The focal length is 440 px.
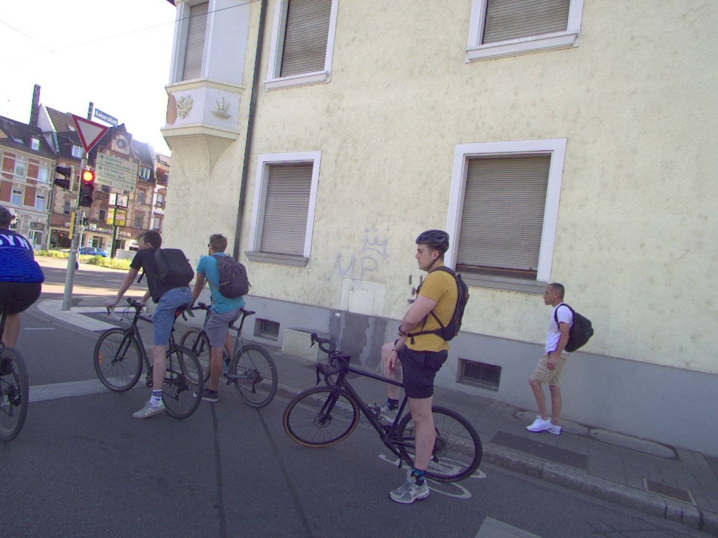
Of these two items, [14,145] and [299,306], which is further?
[14,145]

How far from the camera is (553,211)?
20.5 feet

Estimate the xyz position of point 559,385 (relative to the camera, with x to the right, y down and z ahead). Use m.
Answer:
(2.34, 1.32, 5.29)

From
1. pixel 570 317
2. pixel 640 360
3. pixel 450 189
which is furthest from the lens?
pixel 450 189

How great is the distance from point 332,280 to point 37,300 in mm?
4941

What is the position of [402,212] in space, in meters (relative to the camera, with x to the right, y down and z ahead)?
(0.70, -0.89, 7.30)

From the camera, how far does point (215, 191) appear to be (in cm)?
939

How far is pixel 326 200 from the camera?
804 cm

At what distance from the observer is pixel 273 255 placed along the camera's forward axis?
8.34 metres

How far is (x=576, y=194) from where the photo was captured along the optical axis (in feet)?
20.2

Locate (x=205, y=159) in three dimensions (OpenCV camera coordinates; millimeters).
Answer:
(-3338, -2273, 9477)

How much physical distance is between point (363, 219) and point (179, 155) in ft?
16.1

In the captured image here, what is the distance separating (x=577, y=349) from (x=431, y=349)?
270 cm

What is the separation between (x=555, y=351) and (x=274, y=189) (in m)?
5.89

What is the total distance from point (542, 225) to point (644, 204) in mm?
1195

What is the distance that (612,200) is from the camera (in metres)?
5.95

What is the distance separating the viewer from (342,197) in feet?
25.8

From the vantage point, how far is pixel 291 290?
8273 mm

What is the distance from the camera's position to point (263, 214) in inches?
348

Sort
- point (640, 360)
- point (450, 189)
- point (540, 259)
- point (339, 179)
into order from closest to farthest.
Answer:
point (640, 360), point (540, 259), point (450, 189), point (339, 179)

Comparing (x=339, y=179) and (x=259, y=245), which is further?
(x=259, y=245)

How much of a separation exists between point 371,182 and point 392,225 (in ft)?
2.79

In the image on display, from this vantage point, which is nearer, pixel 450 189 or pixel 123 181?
pixel 450 189
